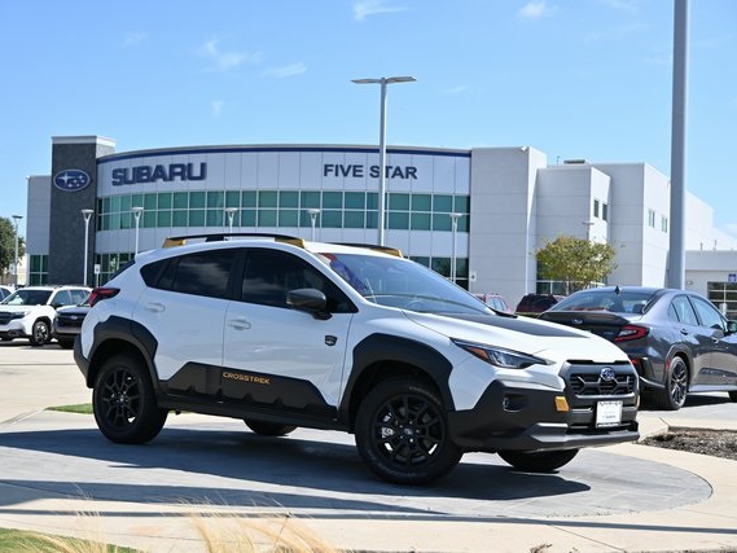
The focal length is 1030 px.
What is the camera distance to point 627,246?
2664 inches

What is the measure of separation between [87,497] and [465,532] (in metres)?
2.48

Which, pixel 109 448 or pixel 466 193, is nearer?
pixel 109 448

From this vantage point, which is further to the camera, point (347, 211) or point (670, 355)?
point (347, 211)

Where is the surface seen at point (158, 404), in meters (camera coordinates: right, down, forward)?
(-1.83, 1.12, 8.97)

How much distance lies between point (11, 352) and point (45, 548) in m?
23.0

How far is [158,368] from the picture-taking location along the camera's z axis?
8.90 m

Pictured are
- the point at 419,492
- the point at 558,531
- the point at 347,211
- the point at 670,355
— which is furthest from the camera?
the point at 347,211

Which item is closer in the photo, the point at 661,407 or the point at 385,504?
the point at 385,504

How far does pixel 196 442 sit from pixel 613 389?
411cm

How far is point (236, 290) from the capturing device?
8.71m

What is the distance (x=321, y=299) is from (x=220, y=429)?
3.56 meters

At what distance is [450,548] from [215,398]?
340 centimetres

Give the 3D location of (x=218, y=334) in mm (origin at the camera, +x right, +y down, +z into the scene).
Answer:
(-1255, 487, 8584)

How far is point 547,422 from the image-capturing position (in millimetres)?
7174

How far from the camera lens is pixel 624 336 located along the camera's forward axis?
13.3m

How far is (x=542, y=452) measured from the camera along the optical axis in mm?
8542

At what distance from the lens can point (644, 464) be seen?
930 centimetres

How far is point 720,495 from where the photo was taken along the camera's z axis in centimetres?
783

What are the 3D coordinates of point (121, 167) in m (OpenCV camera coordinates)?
(-16.41, -7.22, 68.16)

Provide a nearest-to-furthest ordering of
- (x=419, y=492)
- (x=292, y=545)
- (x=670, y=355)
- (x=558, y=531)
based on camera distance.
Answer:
(x=292, y=545) → (x=558, y=531) → (x=419, y=492) → (x=670, y=355)

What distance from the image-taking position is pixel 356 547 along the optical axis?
5.59 m

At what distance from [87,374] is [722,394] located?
12.1 metres
